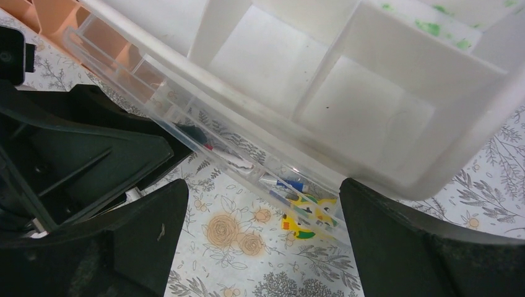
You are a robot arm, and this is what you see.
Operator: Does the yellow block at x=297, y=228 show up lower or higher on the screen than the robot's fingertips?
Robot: Lower
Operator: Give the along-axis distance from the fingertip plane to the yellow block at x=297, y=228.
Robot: About 0.058 m
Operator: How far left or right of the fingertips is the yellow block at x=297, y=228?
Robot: Right 0.041 m
